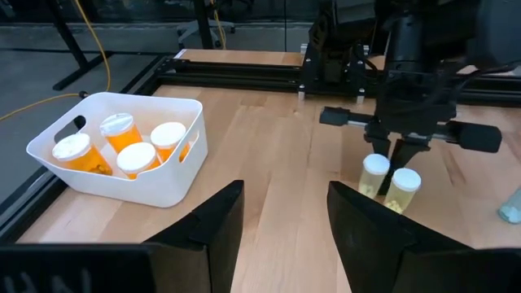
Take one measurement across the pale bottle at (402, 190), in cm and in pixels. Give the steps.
True span: about 2.8 cm
Opposite edges: (390, 184), (414, 196)
Apparent span = sqrt((414 - 390)^2 + (196 - 184)^2) = 27 px
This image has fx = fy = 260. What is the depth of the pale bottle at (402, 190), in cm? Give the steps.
Distance from the camera = focal length * true span / apparent span = 260 * 2.8 / 27 = 27.0 cm
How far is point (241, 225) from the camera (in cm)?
9.8
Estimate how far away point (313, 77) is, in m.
0.504
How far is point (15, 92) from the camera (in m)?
2.384
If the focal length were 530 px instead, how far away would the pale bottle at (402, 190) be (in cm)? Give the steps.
Distance from the camera = focal length * true span / apparent span = 530 * 2.8 / 27 = 55.0 cm
